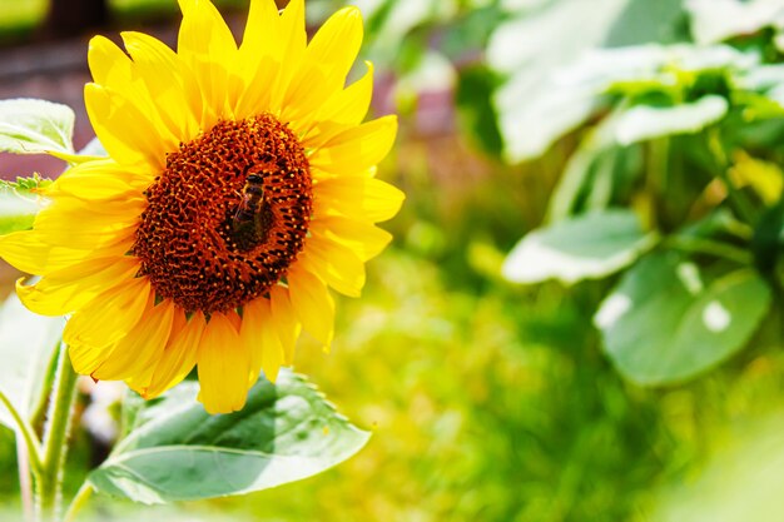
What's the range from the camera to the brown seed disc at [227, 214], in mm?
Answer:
296 mm.
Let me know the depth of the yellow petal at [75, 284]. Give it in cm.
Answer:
27.5 cm.
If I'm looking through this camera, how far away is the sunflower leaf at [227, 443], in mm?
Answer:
311 mm.
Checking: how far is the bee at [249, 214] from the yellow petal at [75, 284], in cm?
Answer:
3.8 cm.
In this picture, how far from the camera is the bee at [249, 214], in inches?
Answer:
11.4 in.
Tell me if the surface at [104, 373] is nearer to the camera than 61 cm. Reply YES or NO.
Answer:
YES.
